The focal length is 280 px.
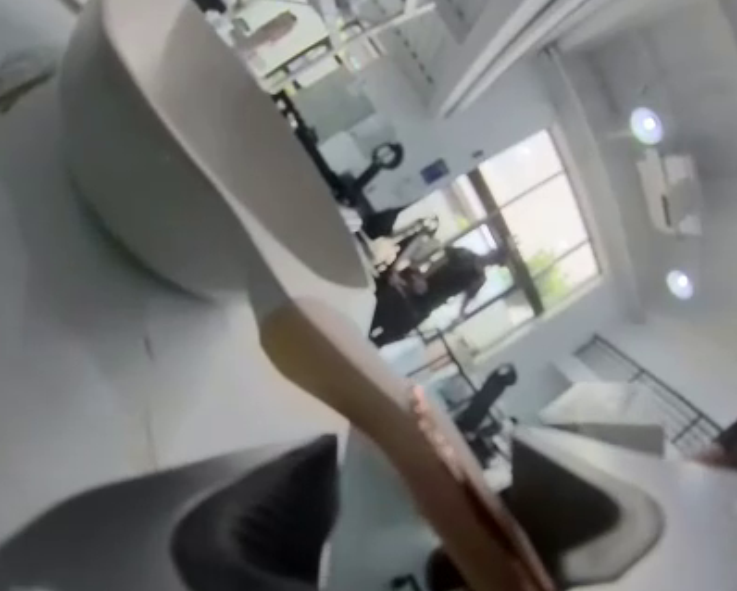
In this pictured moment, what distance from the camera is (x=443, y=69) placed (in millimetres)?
3130

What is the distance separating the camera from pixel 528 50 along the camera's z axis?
316.5 centimetres

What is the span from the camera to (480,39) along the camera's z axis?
1.71 m

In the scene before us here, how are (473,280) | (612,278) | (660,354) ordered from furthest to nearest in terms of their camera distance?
1. (612,278)
2. (660,354)
3. (473,280)

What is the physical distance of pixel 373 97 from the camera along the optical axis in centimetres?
386.8

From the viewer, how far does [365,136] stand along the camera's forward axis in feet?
12.76

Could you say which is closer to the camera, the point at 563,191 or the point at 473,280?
the point at 473,280

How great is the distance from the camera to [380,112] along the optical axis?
3.94m

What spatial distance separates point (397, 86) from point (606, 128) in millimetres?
3861

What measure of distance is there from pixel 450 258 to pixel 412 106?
3.15 m

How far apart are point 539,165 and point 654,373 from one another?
4646mm

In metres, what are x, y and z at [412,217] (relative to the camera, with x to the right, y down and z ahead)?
(0.732, -1.365, 4.711)

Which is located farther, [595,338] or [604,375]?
[595,338]

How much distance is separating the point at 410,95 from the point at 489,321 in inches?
175.08

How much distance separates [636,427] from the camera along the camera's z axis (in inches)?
4.01

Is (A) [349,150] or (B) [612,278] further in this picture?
(B) [612,278]

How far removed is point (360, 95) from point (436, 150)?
57.60 inches

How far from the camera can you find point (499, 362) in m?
5.23

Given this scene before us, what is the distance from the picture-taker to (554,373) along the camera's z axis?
5284 mm

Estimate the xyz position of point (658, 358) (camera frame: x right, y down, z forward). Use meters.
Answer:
(5.515, 1.262, 3.524)

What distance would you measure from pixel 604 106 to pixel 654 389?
5423 millimetres

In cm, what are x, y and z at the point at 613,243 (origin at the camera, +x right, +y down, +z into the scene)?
(498.6, -111.8, 430.5)

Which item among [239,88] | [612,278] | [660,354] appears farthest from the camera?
[612,278]
